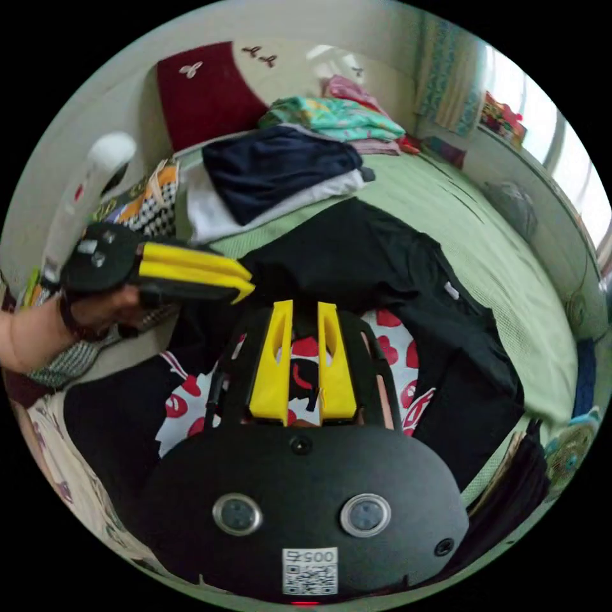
How far off is the spot at [458, 363] from whoever took this picture? No need to be exact. Write numbers in words.
Answer: Eighteen centimetres.
Report the depth value at the spot at [303, 364]. No need to be exact. Write numbers in words.
Answer: Nineteen centimetres.
The spot at [458, 363] from the spot at [303, 364], distance? No need to be exact. Write numbers in words.
Answer: Twenty centimetres.
